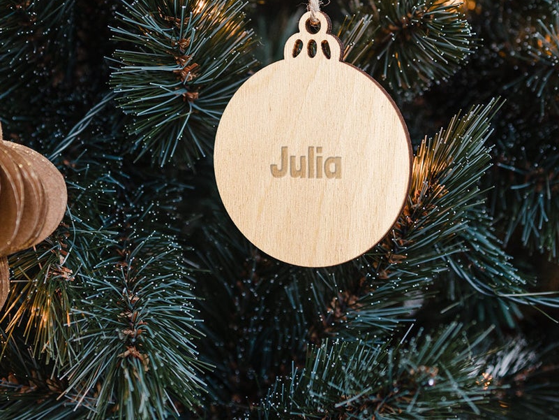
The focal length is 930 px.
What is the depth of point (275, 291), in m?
0.425
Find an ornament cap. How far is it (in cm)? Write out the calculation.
Pixel: (313, 40)
Opposite edges: (283, 49), (333, 34)
Size in the image = √((333 − 283)² + (49 − 34)²) = 52 px
Real size ≈ 2.1 cm
Distance = focal length × real size / size in the image = 930 × 2.1 / 52 = 37.6 cm
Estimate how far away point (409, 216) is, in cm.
36.6
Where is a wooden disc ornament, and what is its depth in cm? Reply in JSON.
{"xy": [315, 132], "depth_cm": 36.2}
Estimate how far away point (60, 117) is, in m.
0.413
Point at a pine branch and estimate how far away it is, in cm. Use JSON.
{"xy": [180, 54], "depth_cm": 36.5}
